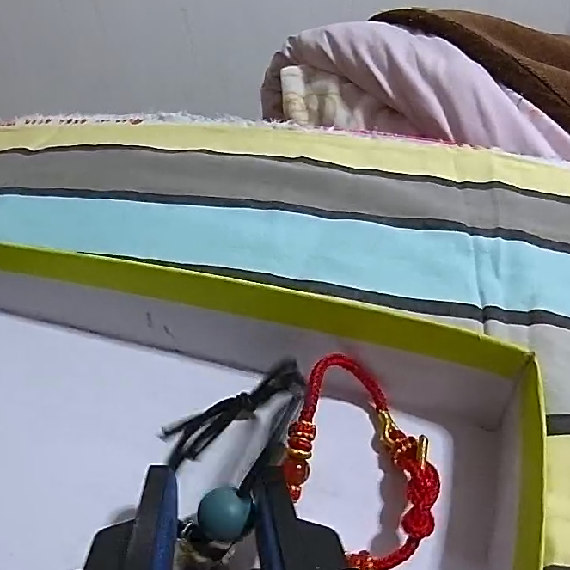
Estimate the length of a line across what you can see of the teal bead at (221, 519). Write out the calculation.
Physical span ≈ 1.3 cm
Endpoints: (219, 542), (226, 486)
Apparent span = sqrt((226 - 219)^2 + (542 - 486)^2) = 56 px
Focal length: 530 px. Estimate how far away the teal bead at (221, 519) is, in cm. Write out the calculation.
Distance from the camera = focal length * physical span / apparent span = 530 * 1.3 / 56 = 12.3 cm
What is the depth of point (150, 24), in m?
1.008
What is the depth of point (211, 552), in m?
0.122
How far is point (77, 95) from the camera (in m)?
1.094
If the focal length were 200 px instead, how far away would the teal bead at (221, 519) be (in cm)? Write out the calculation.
Distance from the camera = focal length * physical span / apparent span = 200 * 1.3 / 56 = 4.6 cm
